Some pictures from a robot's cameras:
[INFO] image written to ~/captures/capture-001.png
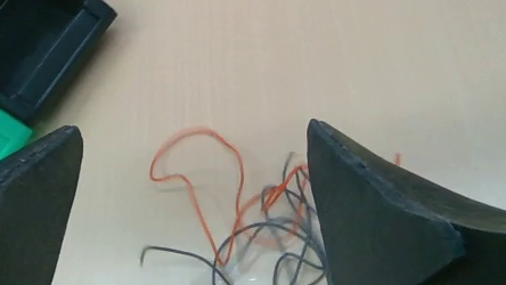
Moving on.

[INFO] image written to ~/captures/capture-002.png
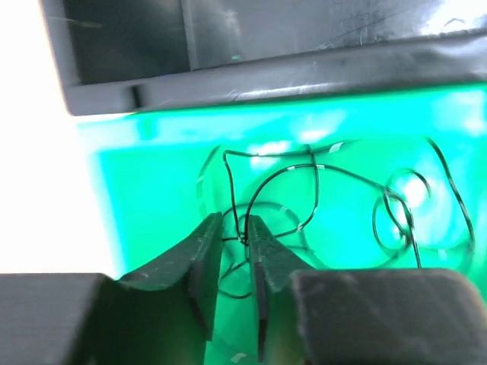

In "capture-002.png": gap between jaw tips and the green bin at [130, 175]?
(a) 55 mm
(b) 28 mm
(a) 55 mm
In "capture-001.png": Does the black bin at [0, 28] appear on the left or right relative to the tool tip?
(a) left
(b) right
(a) left
